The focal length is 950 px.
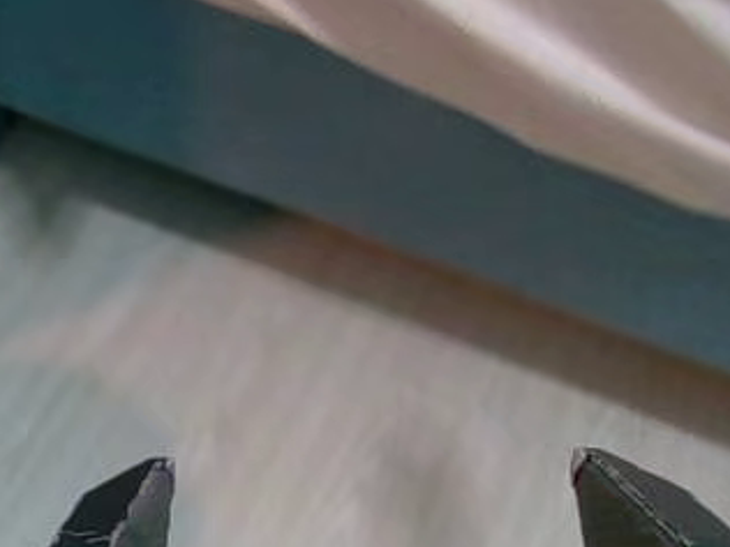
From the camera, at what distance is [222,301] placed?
83.6cm

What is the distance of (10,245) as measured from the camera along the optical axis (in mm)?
843

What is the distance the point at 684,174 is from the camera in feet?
1.799

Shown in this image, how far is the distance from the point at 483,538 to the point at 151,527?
66.0cm

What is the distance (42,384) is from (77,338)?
5.3cm

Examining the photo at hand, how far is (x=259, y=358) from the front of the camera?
2.646ft

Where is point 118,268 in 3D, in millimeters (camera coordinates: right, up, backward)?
(-225, 5, -844)

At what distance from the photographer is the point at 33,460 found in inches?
28.69

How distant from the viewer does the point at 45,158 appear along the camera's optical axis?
0.902 m

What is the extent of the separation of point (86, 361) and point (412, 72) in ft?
1.301

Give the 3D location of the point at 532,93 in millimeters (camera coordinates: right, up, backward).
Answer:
(92, 99, -541)

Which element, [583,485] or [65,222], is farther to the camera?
[65,222]

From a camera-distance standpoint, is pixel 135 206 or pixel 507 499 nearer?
pixel 507 499

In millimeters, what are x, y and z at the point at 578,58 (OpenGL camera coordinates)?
(113, 114, -527)

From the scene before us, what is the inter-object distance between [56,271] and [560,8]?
0.516 m

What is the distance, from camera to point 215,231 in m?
0.876

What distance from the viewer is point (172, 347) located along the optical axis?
80.4cm

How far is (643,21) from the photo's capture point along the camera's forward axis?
0.503 metres

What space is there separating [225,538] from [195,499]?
0.136 feet

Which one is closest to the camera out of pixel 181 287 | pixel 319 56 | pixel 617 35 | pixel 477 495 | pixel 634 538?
pixel 634 538

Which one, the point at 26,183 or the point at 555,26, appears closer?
the point at 555,26

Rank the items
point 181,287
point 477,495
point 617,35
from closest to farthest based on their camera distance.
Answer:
point 617,35 → point 477,495 → point 181,287

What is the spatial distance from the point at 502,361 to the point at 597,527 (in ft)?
2.388
